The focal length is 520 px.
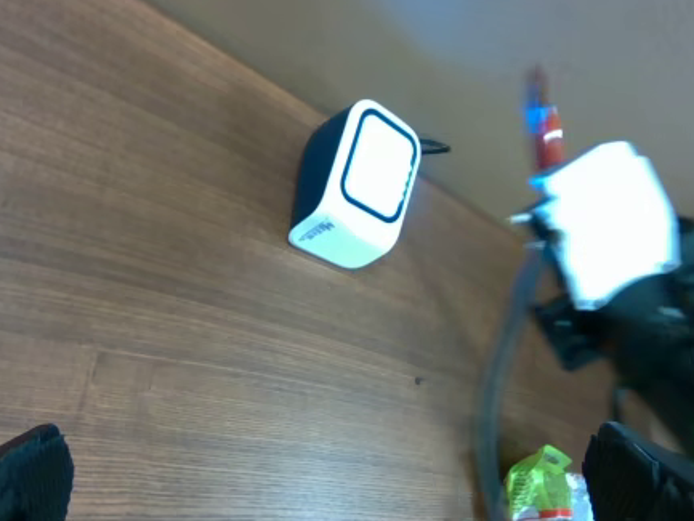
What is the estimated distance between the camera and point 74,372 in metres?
0.306

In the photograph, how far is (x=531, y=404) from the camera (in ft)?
2.163

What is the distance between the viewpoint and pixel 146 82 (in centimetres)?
39.9

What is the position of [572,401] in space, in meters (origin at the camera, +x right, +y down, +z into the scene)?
(0.319, 0.200, 0.738)

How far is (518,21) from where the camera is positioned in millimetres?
432

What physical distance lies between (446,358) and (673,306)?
316mm

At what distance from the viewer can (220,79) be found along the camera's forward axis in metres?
0.451

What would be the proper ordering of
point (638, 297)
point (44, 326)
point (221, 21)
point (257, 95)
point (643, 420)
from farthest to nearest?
point (643, 420), point (257, 95), point (221, 21), point (44, 326), point (638, 297)

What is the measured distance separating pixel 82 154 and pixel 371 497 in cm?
35.0

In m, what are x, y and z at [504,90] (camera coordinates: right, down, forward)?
(0.151, -0.163, 0.507)

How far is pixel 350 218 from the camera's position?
42.7cm

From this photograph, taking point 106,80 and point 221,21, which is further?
point 221,21

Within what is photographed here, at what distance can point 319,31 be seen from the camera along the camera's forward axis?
45.1 cm

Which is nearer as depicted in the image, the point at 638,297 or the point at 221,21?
the point at 638,297

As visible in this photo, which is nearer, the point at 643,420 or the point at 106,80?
the point at 106,80

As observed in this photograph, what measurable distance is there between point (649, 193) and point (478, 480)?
385 mm

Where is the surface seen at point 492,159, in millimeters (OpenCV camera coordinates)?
(168, -116, 608)

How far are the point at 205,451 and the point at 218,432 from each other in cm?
1.6

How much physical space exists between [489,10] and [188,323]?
1.115 ft

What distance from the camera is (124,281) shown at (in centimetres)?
34.3

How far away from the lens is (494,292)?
67.0 cm

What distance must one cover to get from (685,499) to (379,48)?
455 mm

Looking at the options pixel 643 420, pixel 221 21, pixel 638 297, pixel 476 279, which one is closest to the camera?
pixel 638 297
